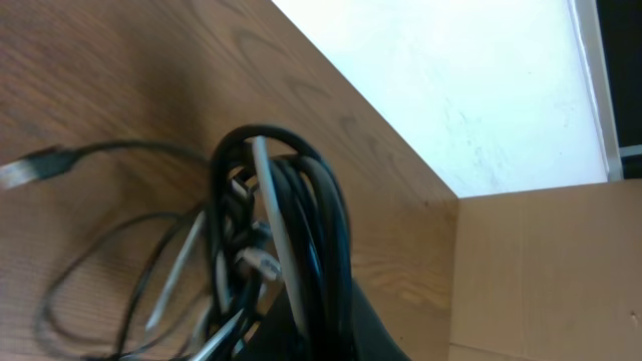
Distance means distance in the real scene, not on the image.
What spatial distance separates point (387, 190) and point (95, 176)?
0.533 metres

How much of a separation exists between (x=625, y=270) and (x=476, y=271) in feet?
0.982

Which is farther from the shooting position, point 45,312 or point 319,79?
point 319,79

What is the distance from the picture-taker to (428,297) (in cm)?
78.9

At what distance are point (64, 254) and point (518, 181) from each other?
928 mm

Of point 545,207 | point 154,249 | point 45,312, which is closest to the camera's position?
point 45,312

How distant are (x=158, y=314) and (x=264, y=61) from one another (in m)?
0.364

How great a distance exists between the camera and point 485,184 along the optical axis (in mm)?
892

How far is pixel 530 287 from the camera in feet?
2.541

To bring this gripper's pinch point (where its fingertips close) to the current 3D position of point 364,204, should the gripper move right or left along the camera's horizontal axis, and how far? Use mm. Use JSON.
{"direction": "right", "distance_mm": 81}

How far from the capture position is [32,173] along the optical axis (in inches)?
11.02

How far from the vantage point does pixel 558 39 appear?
47.7cm

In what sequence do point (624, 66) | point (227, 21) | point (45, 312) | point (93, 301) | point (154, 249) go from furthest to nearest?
point (624, 66), point (227, 21), point (154, 249), point (93, 301), point (45, 312)

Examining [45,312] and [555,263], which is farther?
[555,263]

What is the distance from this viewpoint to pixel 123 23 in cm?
34.8

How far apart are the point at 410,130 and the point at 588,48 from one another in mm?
340

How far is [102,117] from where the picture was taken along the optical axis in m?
0.324

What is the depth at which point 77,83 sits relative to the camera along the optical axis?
311mm

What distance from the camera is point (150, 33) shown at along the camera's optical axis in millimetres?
369

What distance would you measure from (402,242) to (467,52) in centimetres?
40.4

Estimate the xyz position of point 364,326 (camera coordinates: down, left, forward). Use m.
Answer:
(0.030, -0.009, 0.067)

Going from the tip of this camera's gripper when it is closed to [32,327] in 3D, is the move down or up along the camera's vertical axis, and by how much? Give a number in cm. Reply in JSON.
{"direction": "down", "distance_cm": 8.8}

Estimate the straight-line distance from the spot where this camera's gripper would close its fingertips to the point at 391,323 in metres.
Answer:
0.635

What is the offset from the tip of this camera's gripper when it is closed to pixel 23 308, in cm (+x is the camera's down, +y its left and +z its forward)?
(7.1, 24.6, 17.1)

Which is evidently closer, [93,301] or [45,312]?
[45,312]

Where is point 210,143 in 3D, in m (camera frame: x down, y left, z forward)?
(-0.046, 0.142, 0.408)

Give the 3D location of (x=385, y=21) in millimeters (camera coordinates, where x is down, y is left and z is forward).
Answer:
(-250, -98, 509)
